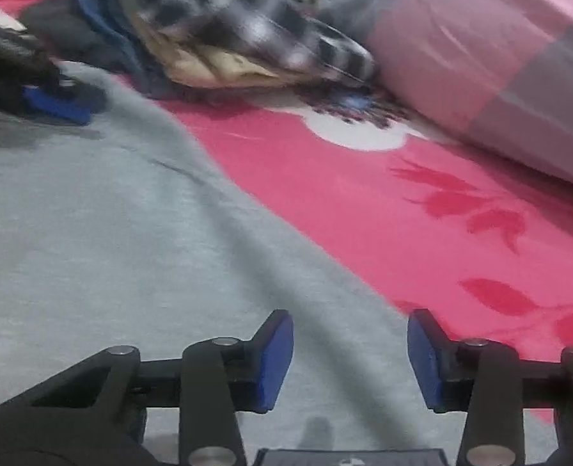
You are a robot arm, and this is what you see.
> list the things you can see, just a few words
grey cloth, pink patterned sheet, plaid fabric, other bunched cloth, black and blue gripper parts
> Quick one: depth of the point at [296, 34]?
43.6cm.
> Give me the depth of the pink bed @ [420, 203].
41.3cm.
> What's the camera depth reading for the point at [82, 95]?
34.4cm.
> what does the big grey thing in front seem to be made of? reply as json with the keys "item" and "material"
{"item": "big grey thing", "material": "fabric"}
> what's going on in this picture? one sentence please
a gripper is held over a grey piece of cloth spread on a pink patterned sheet, with more bunched-up fabric at the back.
